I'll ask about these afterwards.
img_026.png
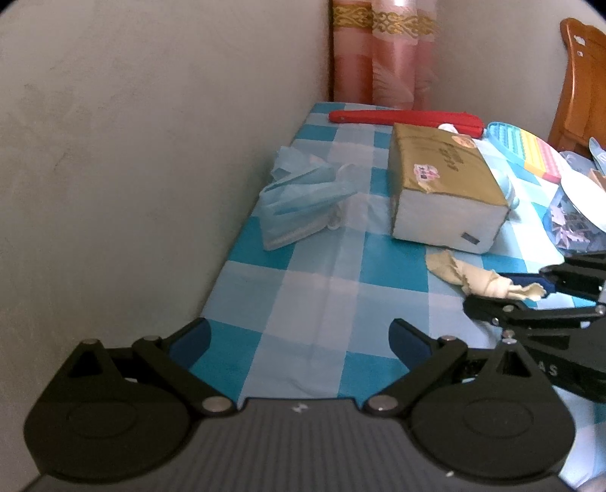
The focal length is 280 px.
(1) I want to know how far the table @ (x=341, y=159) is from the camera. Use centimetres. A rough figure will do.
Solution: about 34 centimetres
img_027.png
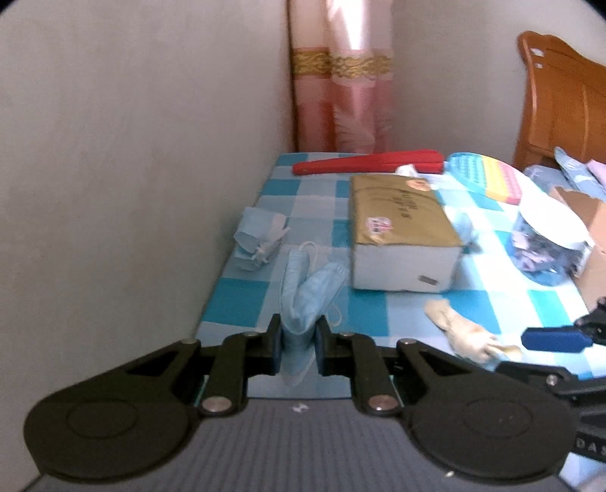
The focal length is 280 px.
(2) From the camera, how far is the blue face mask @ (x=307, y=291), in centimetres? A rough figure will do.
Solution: about 15 centimetres
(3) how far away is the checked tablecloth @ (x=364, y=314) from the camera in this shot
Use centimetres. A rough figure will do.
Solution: about 24 centimetres
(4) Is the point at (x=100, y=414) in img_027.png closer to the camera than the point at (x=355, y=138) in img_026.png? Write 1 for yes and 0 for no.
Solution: 1
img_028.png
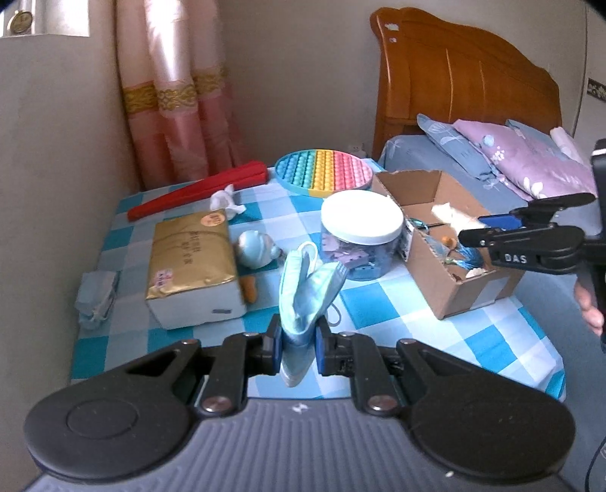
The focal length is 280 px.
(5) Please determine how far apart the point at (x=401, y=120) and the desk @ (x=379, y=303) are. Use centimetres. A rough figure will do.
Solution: about 106 centimetres
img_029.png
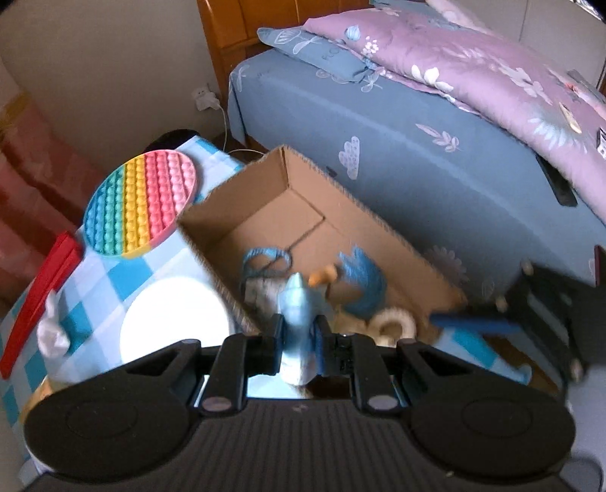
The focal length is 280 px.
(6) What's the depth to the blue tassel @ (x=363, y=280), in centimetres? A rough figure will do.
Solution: about 27 centimetres
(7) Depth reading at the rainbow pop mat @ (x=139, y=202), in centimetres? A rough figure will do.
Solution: about 35 centimetres
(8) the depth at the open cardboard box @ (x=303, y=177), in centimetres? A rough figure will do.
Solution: about 29 centimetres
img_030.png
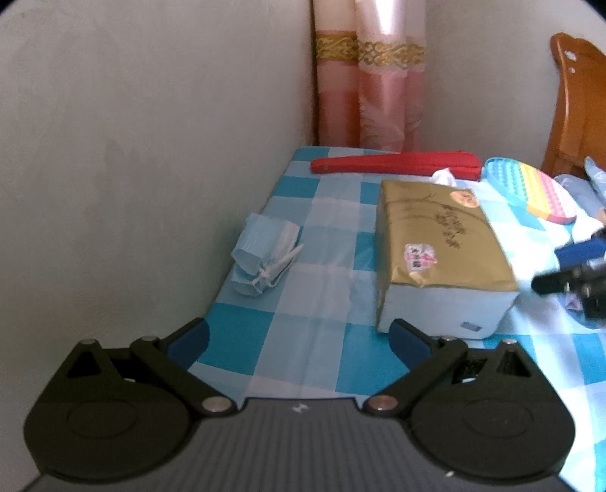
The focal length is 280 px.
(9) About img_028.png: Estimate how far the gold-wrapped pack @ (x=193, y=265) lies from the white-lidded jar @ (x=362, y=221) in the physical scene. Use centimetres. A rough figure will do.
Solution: about 19 centimetres
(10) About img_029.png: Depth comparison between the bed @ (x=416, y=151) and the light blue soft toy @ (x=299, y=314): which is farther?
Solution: the bed
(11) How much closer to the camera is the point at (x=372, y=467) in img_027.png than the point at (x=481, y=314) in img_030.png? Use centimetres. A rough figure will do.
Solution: 12 centimetres
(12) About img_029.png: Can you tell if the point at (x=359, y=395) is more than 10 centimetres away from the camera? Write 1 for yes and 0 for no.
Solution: 0
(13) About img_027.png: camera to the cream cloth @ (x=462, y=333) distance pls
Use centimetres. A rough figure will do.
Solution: about 19 centimetres
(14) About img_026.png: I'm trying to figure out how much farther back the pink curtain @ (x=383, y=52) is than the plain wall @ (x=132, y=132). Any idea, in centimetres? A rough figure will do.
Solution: about 34 centimetres
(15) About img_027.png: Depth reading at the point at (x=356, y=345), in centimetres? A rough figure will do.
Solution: about 10 centimetres
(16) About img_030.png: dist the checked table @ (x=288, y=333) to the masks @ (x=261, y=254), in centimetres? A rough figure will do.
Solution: about 7 centimetres
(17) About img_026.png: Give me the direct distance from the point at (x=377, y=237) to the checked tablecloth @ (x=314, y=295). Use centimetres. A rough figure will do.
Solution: about 8 centimetres
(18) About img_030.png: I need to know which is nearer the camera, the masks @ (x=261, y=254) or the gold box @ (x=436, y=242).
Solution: the gold box
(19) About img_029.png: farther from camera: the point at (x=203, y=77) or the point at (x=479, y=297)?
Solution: the point at (x=203, y=77)
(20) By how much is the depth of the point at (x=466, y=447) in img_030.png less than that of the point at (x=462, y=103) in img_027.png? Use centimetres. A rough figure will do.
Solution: 90 centimetres
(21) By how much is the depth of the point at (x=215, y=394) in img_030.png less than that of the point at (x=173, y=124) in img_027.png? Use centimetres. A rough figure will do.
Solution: 11 centimetres
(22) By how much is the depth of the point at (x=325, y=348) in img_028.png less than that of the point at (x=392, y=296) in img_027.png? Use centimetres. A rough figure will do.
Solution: 15 centimetres
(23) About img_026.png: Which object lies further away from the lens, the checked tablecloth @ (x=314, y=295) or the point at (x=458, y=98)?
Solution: the point at (x=458, y=98)
